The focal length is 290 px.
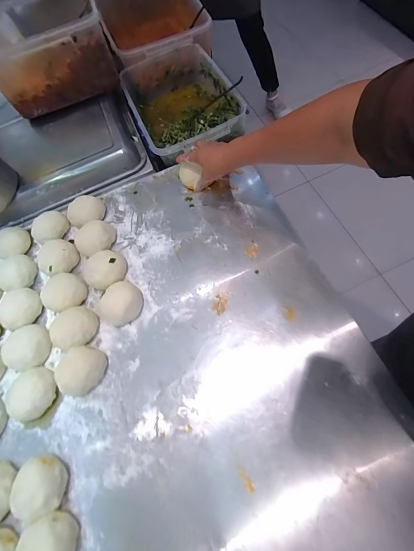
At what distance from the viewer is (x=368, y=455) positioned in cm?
41.4

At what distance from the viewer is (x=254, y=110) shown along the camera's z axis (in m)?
1.58

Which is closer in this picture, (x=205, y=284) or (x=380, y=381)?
(x=380, y=381)

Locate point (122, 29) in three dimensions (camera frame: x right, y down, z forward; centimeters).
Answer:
(-30.1, -88.9, 99.3)

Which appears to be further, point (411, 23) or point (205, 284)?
point (411, 23)

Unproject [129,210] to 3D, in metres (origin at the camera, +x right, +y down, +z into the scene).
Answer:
(-0.165, -0.144, 0.632)

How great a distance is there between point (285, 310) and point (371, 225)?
939 mm

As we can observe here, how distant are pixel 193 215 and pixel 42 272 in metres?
0.32

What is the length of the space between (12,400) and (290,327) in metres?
0.45

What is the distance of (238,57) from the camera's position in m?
1.35

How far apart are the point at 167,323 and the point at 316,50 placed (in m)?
2.11

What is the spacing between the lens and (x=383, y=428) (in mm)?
418

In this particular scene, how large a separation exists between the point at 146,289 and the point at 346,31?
7.047 feet

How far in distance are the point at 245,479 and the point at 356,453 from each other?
0.16 m

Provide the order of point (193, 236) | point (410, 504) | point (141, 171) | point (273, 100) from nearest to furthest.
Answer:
point (410, 504)
point (193, 236)
point (141, 171)
point (273, 100)

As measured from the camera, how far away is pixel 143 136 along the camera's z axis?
66.8 cm

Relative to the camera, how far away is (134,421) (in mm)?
483

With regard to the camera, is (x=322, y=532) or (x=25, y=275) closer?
(x=322, y=532)

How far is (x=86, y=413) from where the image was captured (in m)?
0.50

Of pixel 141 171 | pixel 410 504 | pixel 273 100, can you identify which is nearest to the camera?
pixel 410 504

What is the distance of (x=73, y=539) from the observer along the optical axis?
430mm

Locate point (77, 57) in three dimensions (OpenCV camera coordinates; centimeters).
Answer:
(-28.9, -49.0, 63.0)

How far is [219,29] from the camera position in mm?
1240
